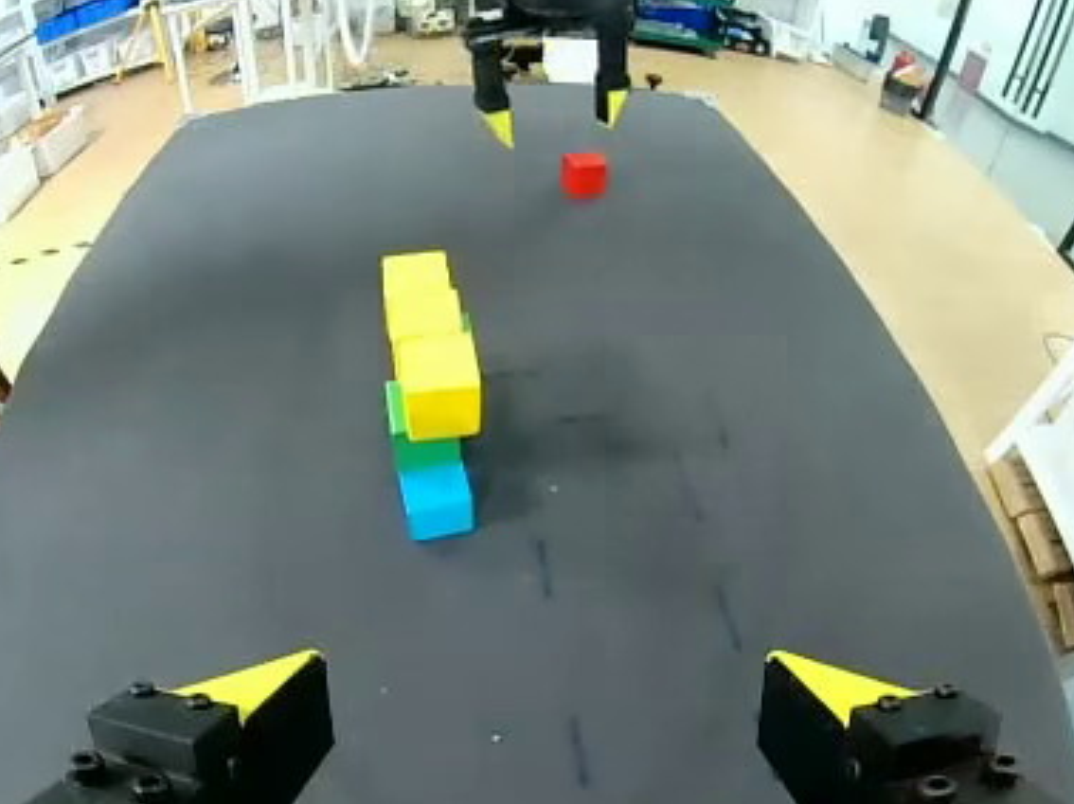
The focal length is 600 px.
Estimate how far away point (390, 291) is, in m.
0.256
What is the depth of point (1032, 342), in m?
1.672
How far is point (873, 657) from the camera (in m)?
0.265
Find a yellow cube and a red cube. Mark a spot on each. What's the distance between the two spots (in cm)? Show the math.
Yellow cube: at (438, 370), depth: about 22.9 cm
Red cube: at (583, 171), depth: about 46.6 cm
Difference across the image: about 21.4 cm
Depth difference = 46.6 - 22.9 = 23.7 cm
Total distance = sqrt(difference across the image^2 + depth difference^2) = sqrt(21.4^2 + 23.7^2) = 31.9 cm
